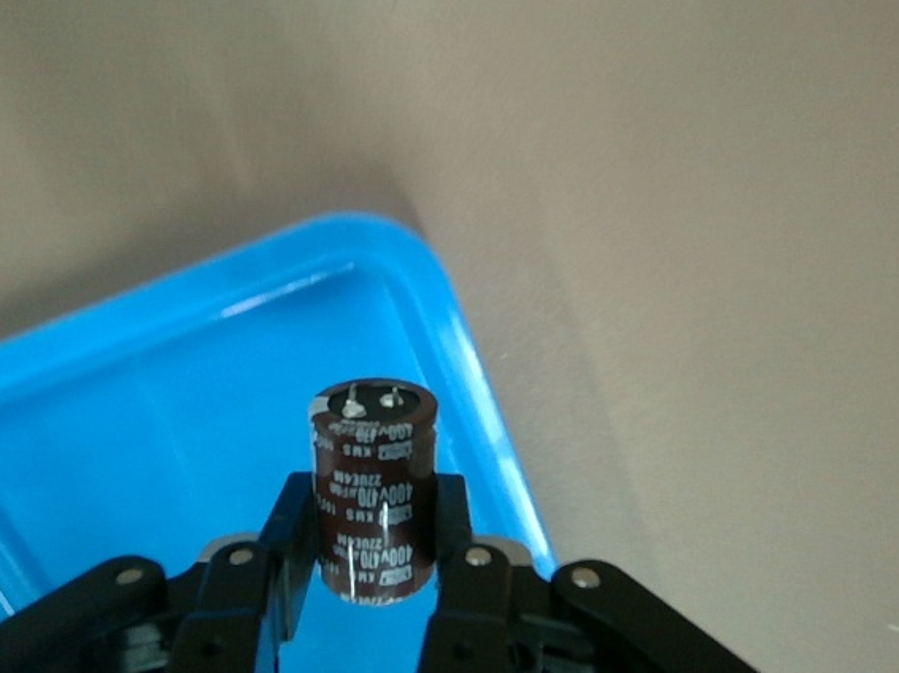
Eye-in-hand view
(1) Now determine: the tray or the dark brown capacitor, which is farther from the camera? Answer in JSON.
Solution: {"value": "tray"}
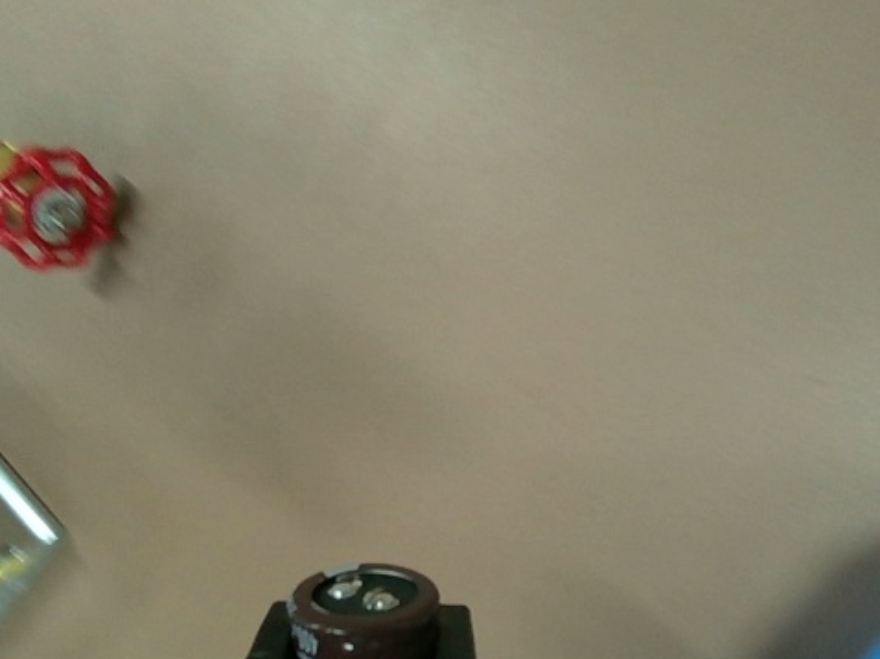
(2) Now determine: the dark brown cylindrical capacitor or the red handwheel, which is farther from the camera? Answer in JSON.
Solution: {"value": "red handwheel"}
